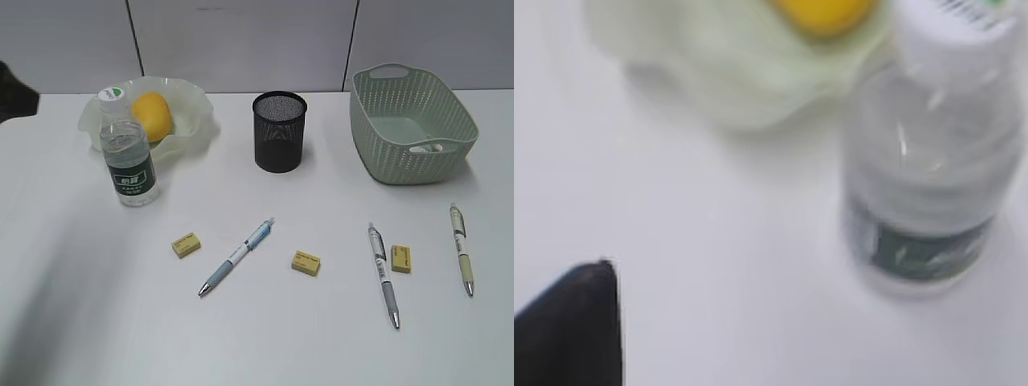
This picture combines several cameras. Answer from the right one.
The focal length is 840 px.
what's the gap in depth from the bottle at pixel <934, 147> to pixel <553, 81>
Options: 0.041 metres | 0.081 metres | 0.159 metres | 0.315 metres
0.159 metres
What's the depth to pixel <855, 295>?
Options: 0.645 metres | 0.355 metres
0.355 metres
How far from the bottle at pixel <934, 147> is pixel <640, 280>?
Options: 0.078 metres | 0.716 metres | 0.341 metres | 0.163 metres
0.163 metres
Which one is less deep in the scene, pixel <640, 280> or pixel <986, 216>?
Options: pixel <640, 280> | pixel <986, 216>
pixel <986, 216>
How far does the camera sit from pixel <980, 283>?
Options: 0.170 metres | 0.354 metres
0.354 metres
